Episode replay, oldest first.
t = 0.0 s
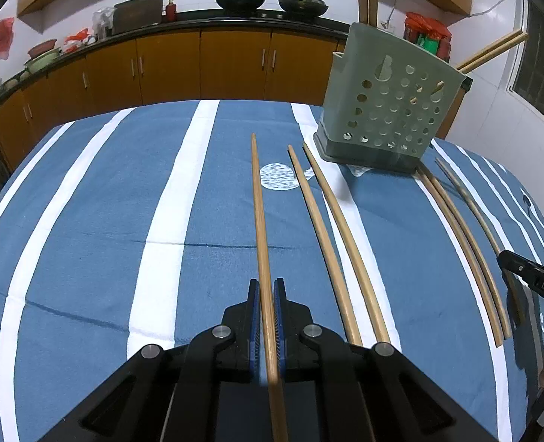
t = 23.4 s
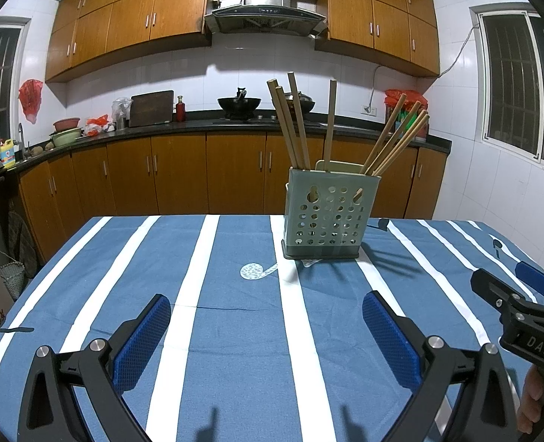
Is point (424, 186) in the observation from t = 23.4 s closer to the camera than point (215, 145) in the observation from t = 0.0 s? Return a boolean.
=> false
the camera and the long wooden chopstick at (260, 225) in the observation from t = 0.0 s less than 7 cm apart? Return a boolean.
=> false
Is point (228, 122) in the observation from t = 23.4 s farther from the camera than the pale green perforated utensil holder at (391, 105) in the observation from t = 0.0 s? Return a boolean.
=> true
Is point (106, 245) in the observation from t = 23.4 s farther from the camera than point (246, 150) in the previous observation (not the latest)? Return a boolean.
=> true
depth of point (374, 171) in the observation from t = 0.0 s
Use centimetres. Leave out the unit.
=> 22.9
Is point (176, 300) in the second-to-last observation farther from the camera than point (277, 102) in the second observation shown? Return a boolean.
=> false
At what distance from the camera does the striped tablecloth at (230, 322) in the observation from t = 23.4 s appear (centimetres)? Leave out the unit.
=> 23.9
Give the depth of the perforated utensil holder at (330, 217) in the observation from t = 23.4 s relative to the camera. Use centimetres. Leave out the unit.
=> 33.0
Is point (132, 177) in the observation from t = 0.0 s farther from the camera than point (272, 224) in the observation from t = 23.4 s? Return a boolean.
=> false
